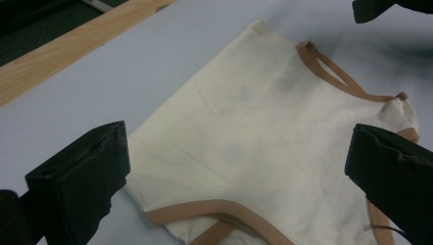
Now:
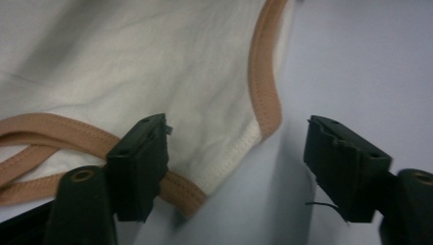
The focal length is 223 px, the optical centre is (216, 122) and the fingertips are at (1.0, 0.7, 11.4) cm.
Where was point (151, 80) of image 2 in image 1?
[299, 193]
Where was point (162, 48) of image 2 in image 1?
[304, 171]
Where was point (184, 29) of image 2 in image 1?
[318, 159]
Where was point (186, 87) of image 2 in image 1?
[323, 206]
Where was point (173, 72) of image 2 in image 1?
[313, 192]
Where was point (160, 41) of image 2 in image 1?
[302, 165]
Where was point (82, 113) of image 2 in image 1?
[252, 205]
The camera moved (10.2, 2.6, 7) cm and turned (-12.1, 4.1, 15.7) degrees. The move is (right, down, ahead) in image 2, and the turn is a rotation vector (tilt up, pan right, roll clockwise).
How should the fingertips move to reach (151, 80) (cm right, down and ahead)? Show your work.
Same point in image 1: (299, 193)
Lens distortion: small
With the camera's turn undone = (299, 193) rotated by (12.1, -4.1, -15.7) degrees = (288, 122)
Disparity in x = 288 - 151 = 137 px
Pixels from centre = 288 - 216 = 72 px
Depth = (focal length * move right - pixels from centre * move ahead) / disparity = (223 * 10.2 - 72 * 7) / 137 = (2274.6 - 504) / 137 = 1770.6 / 137 = 12.9 cm
Right of the camera = (x - centre x) * depth / focal length = (151 - 216) * 12.9 / 223 = -3.8 cm
Down from the camera = (y - centre y) * depth / focal length = (80 - 122) * 12.9 / 223 = -2.4 cm
Offset = (right, down, depth) - fingertips = (-3.8, -2.4, 12.9) - (1.0, 0.7, 11.4) = (-4.8, -3.1, 1.5) cm
If I closed now, would that point be between the fingertips? no
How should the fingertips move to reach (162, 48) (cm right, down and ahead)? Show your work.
Same point in image 1: (304, 171)
Lens distortion: small
With the camera's turn undone = (304, 171) rotated by (12.1, -4.1, -15.7) degrees = (288, 101)
Disparity in x = 288 - 162 = 126 px
Pixels from centre = 288 - 216 = 72 px
Depth = (focal length * move right - pixels from centre * move ahead) / disparity = (223 * 10.2 - 72 * 7) / 126 = (2274.6 - 504) / 126 = 1770.6 / 126 = 14.1 cm
Right of the camera = (x - centre x) * depth / focal length = (162 - 216) * 14.1 / 223 = -3.4 cm
Down from the camera = (y - centre y) * depth / focal length = (48 - 122) * 14.1 / 223 = -4.7 cm
Offset = (right, down, depth) - fingertips = (-3.4, -4.7, 14.1) - (1.0, 0.7, 11.4) = (-4.4, -5.4, 2.7) cm
If I closed now, would that point be between the fingertips? no
